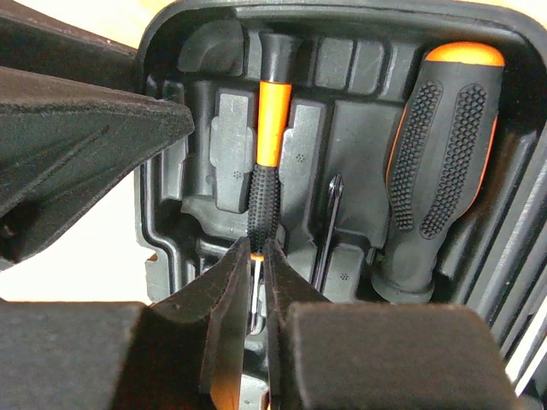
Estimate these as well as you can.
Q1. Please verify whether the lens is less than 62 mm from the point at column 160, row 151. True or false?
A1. false

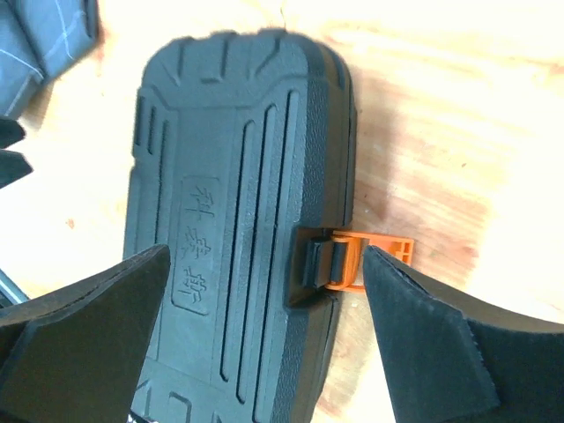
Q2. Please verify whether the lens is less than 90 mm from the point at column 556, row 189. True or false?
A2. false

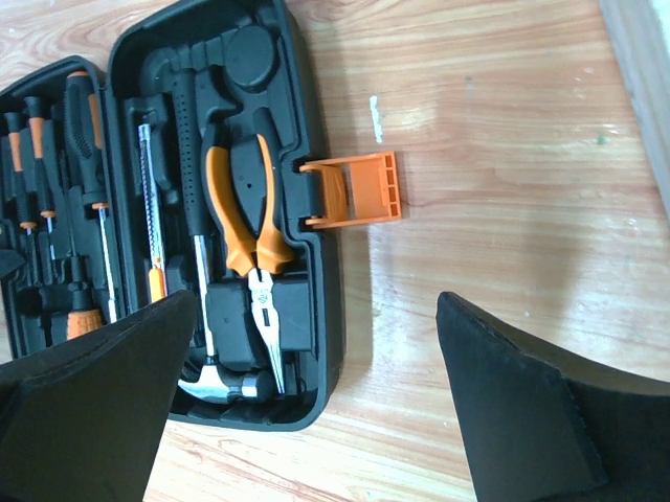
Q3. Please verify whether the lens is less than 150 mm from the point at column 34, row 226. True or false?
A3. false

